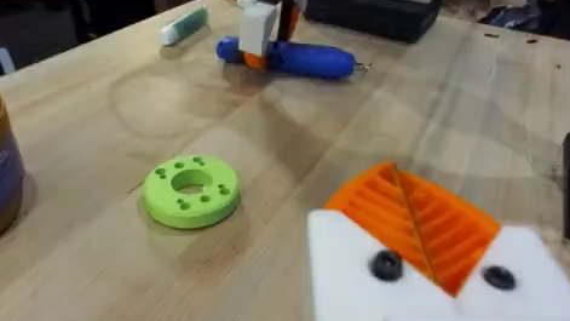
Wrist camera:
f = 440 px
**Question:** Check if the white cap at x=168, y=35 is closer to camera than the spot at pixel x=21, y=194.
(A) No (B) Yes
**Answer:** A

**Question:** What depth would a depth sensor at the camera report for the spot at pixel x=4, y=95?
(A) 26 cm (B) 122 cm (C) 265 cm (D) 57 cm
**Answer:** D

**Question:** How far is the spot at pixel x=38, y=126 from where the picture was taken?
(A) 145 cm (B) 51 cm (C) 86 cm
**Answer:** B

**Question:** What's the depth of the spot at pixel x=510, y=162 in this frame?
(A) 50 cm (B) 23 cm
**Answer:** A

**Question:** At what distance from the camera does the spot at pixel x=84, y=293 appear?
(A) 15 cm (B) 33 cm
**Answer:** B

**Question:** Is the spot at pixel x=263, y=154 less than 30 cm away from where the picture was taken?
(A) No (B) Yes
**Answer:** A

